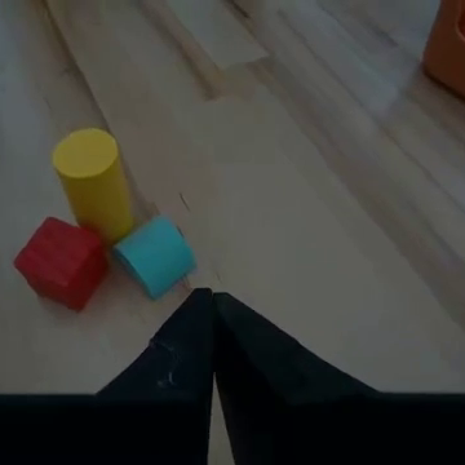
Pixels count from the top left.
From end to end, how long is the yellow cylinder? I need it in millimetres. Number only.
57
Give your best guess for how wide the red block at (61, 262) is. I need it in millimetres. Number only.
39
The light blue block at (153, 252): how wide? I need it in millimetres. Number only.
32
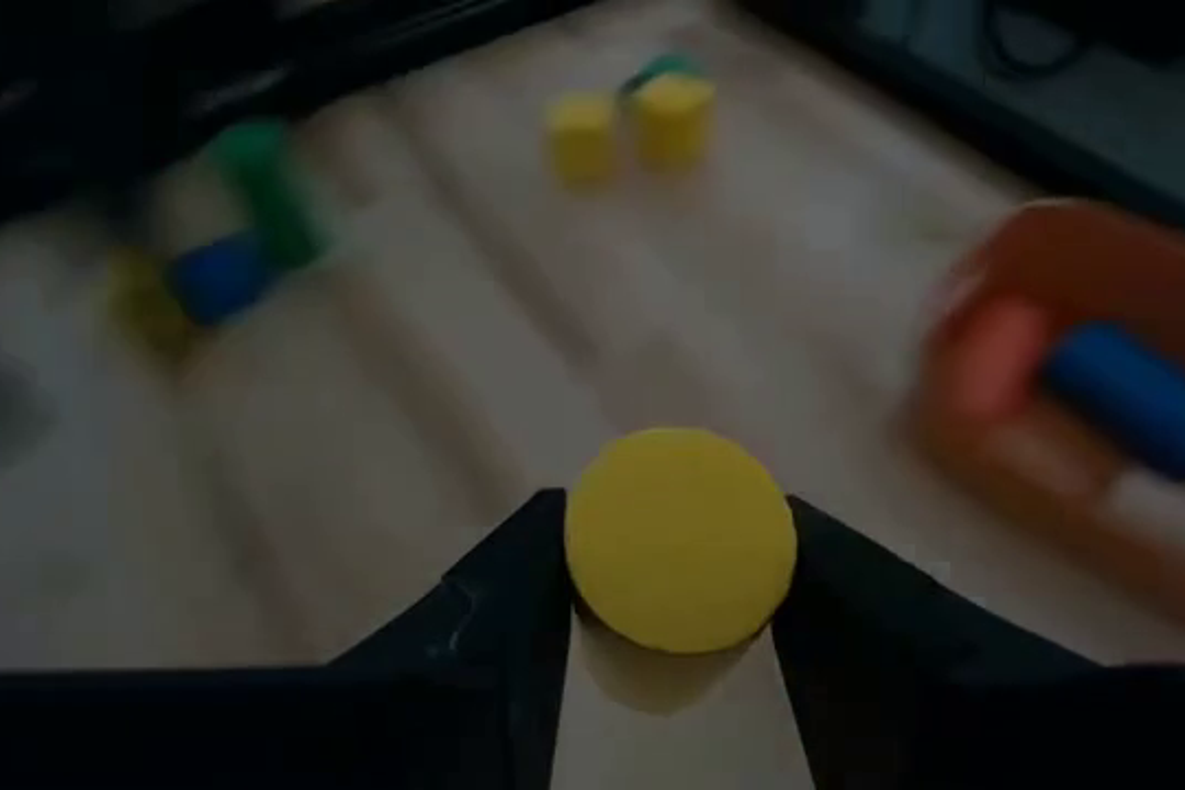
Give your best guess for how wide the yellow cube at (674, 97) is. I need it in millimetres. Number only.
39
